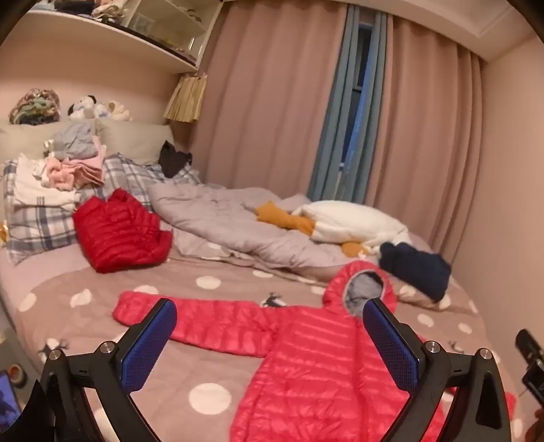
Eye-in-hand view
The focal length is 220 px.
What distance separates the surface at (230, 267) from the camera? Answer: 67.0 cm.
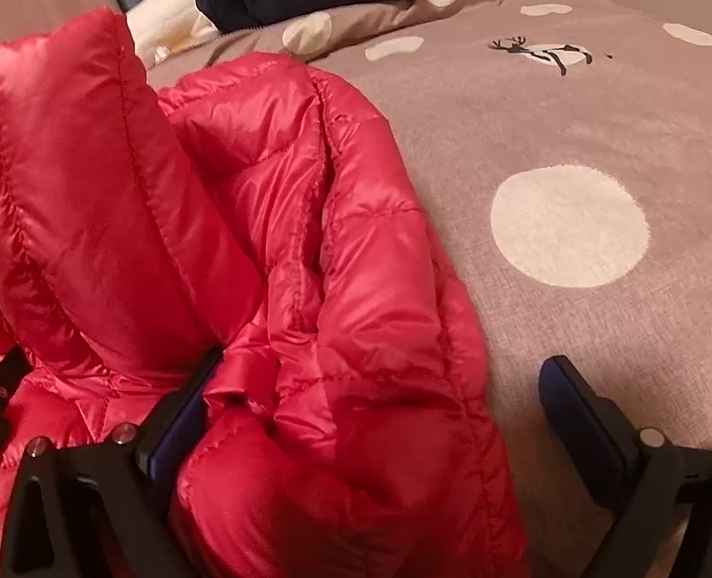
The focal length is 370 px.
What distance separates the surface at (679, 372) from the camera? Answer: 7.8 cm.
